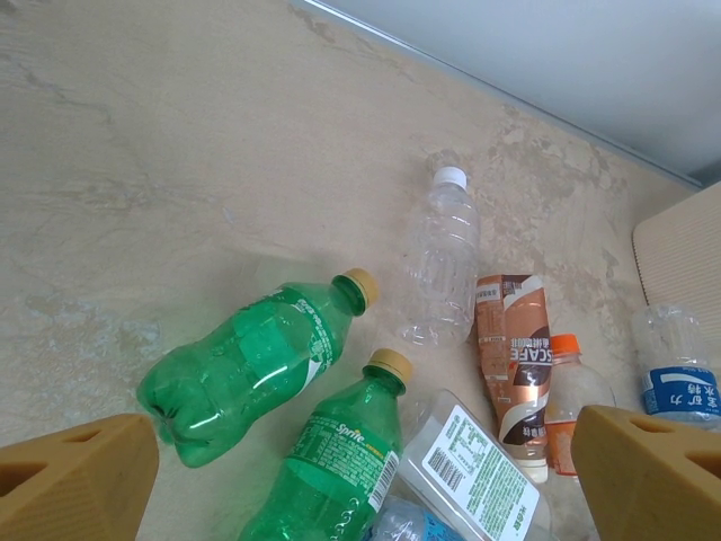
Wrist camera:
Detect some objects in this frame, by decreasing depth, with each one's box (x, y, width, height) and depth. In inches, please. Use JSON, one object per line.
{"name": "beige ribbed box", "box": [633, 183, 88, 181], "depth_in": 20.9}
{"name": "blue-labeled water bottle", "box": [632, 304, 89, 124], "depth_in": 17.4}
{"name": "clear plastic bottle", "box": [545, 334, 70, 143], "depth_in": 14.7}
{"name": "clear plastic container", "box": [545, 335, 70, 204], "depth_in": 14.7}
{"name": "clear plastic bottle", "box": [394, 167, 86, 179], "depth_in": 12.3}
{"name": "clear plastic container", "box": [399, 390, 155, 151], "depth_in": 11.5}
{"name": "green plastic bottle", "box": [240, 349, 172, 192], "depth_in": 9.1}
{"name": "green plastic bottle", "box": [136, 268, 241, 200], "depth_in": 8.7}

